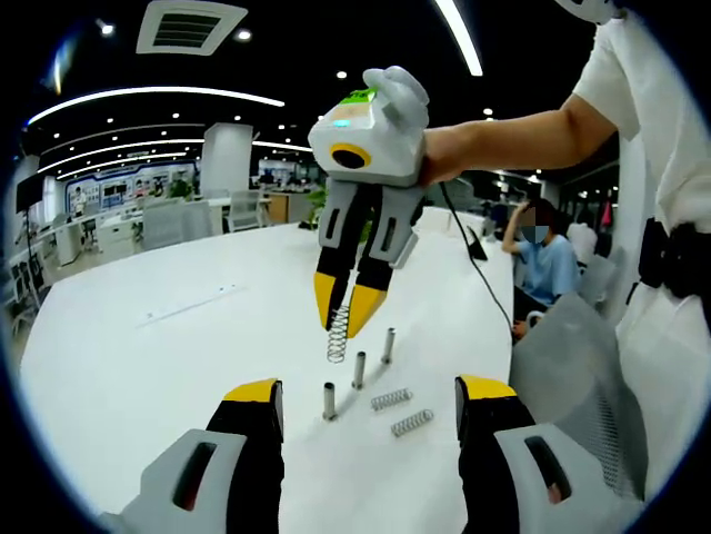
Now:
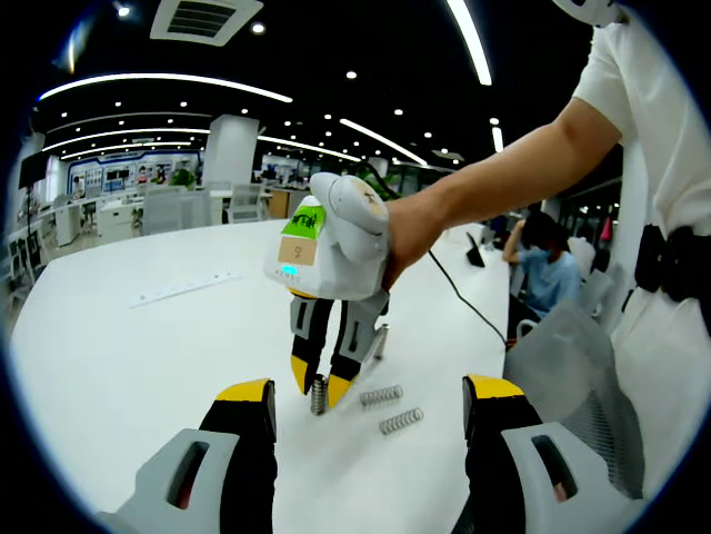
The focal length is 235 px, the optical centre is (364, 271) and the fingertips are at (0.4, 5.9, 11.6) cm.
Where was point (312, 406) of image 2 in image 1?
[324, 412]
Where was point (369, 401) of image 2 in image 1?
[380, 404]
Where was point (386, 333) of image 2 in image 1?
[393, 337]
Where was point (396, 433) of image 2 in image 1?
[408, 434]
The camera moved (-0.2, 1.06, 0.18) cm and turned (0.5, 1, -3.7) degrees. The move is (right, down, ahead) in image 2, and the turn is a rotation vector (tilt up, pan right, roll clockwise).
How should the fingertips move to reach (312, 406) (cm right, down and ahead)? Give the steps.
Match in image 1: (324, 412)
Lens distortion: too large to triangulate
Depth ≈ 22.3 cm
Right of the camera ≈ -5.6 cm
Down from the camera ≈ 14.8 cm
Offset = (right, down, depth) - fingertips = (-5.6, 14.8, 22.3) - (0.4, 5.9, 11.6) = (-6.0, 8.9, 10.7) cm
If I closed now, would that point be between the fingertips? no
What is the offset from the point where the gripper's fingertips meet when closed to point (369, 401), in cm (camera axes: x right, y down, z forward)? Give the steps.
Match in image 1: (380, 404)
Lens distortion: too large to triangulate
Depth ≈ 25.3 cm
Right of the camera ≈ 0.6 cm
Down from the camera ≈ 15.6 cm
Offset = (right, down, depth) - fingertips = (0.6, 15.6, 25.3) - (0.4, 5.9, 11.6) = (0.2, 9.7, 13.7) cm
If I closed now, would that point be between the fingertips? no
